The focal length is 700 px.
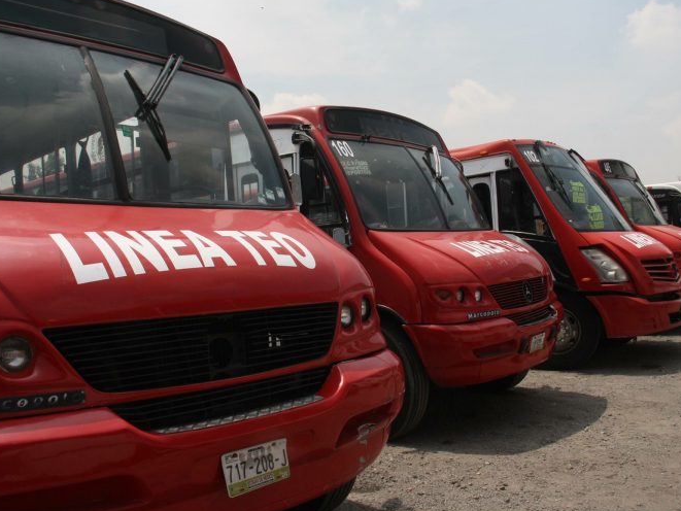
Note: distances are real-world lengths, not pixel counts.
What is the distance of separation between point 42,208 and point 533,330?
13.0 feet

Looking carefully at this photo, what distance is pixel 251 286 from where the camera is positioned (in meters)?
2.92

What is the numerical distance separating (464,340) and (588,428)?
137 cm

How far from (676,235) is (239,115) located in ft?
25.2

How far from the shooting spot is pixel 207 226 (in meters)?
3.30

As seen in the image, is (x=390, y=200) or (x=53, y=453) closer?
(x=53, y=453)

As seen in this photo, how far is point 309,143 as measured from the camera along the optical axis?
18.3 ft

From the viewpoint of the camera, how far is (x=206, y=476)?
2.59m

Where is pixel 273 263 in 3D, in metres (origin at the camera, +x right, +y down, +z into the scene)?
(-0.30, 0.03, 3.11)

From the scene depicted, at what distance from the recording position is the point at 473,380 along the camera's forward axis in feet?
17.1

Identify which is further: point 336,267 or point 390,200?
point 390,200

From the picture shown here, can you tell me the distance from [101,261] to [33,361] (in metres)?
0.46

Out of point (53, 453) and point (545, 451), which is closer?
point (53, 453)

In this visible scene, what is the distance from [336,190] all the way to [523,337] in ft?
6.19

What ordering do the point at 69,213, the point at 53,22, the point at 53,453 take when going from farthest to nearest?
1. the point at 53,22
2. the point at 69,213
3. the point at 53,453

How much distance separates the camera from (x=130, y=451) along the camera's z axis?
2379mm

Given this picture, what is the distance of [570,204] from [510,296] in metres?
2.96

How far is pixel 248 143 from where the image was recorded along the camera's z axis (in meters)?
4.33

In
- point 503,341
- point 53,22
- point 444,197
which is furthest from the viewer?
point 444,197

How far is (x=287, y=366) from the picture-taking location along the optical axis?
303 centimetres

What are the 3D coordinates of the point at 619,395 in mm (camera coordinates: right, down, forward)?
(2615, 1308, 6618)

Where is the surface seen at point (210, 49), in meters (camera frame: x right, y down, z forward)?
(-0.83, -1.31, 4.46)

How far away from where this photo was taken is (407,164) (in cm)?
644
